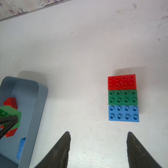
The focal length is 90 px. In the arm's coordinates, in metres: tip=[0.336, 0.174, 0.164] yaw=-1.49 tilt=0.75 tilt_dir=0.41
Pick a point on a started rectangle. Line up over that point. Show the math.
Started rectangle: at (123, 98)
Where the gripper would land: (112, 121)
Gap right in the image ≈ 0.025 m
Gap up in the image ≈ 0.048 m
Image right, in the arm's axes = (cos(yaw), sin(yaw)) = (cos(-1.49), sin(-1.49)) = (0.081, -0.997)
Image up, in the arm's axes = (-sin(yaw), cos(yaw)) = (0.997, 0.081)
Move = gap right * image right + gap up * image up = 0.025 * (0.081, -0.997) + 0.048 * (0.997, 0.081) = (0.050, -0.021) m
Target = tip + move = (0.336, 0.174) + (0.050, -0.021) = (0.386, 0.153) m
Distance to move = sqrt(0.050^2 + (-0.021)^2) = 0.054 m
Lined up before moving (within 0.02 m)? 0.054 >= 0.02, so no
